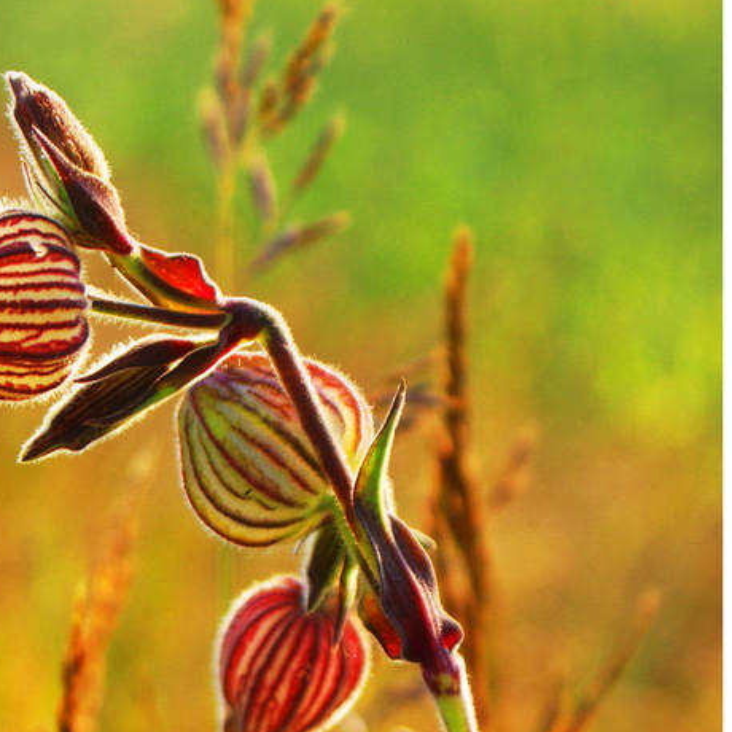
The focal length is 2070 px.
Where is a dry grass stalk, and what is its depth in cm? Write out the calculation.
Position in the image: (460, 487)
Opposite edges: (455, 234), (484, 731)
Size in the image = √((484 - 455)² + (731 - 234)²) = 498 px
Real size ≈ 5.4 cm
Depth = focal length × real size / size in the image = 2070 × 5.4 / 498 = 22.4 cm
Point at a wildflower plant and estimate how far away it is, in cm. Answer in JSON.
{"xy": [228, 471], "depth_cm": 17.4}
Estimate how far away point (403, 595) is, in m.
0.16
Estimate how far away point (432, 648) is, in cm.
16.2
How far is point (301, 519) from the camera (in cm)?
17.7
